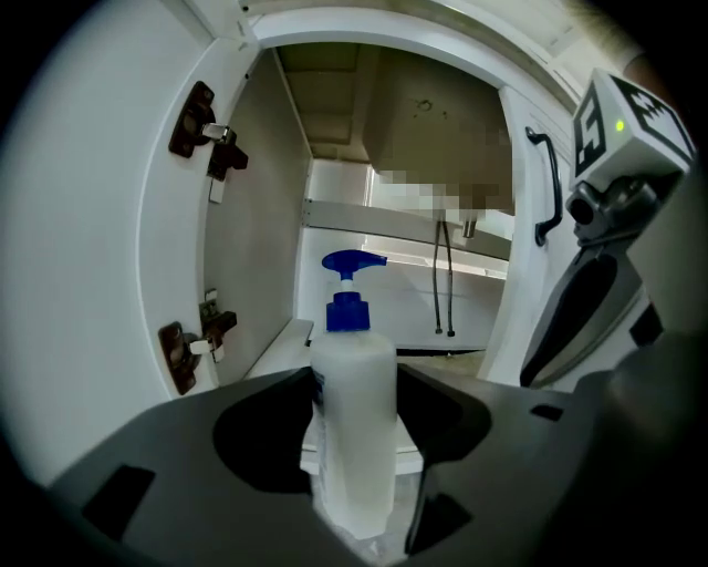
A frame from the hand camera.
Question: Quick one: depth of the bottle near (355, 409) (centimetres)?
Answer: 7.1 cm.

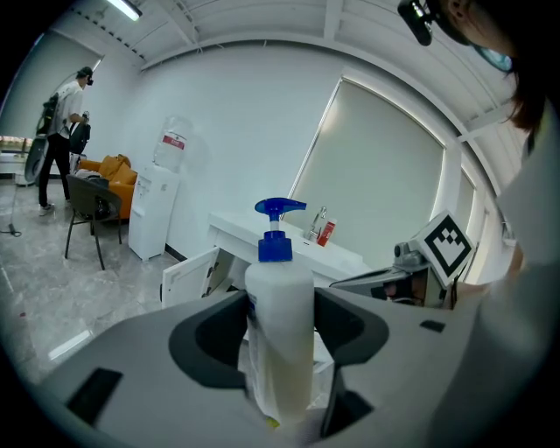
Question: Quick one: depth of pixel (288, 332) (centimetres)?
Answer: 8.5 cm.

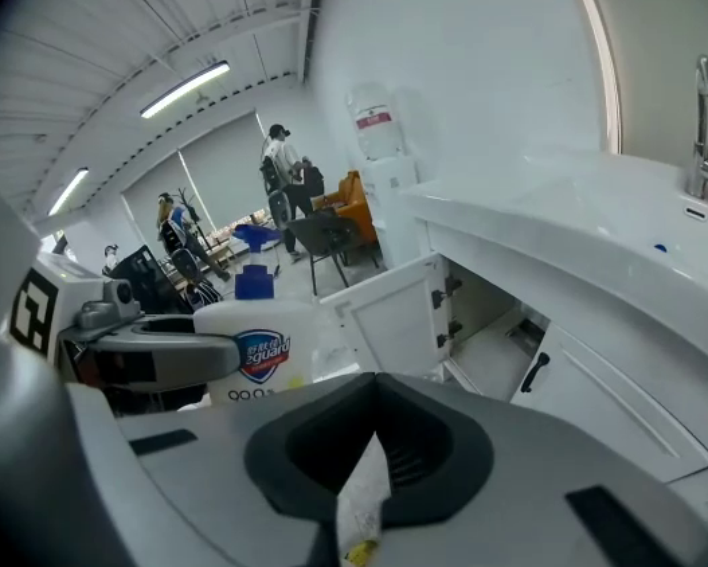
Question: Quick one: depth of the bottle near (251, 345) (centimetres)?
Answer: 13.0 cm.

